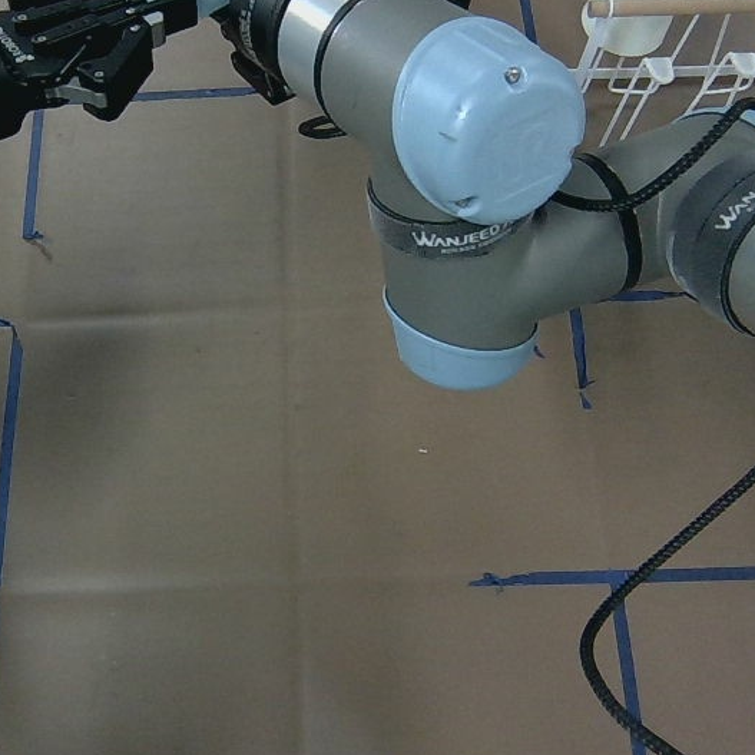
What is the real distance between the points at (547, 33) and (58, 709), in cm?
76.2
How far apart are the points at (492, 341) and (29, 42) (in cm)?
30.4
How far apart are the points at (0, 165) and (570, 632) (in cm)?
65.6
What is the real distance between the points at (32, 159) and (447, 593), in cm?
55.4
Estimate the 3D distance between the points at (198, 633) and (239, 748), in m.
0.088
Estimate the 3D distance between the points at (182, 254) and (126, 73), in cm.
36.4
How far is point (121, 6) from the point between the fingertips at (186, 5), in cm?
4.3
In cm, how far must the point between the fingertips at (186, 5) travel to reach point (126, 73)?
8.4
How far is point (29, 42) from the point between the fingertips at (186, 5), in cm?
10.4
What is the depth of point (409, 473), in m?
0.822
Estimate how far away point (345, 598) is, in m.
0.779
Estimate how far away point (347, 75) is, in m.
0.449
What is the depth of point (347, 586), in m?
0.784
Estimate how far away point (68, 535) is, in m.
0.811
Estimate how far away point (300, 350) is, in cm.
86.8
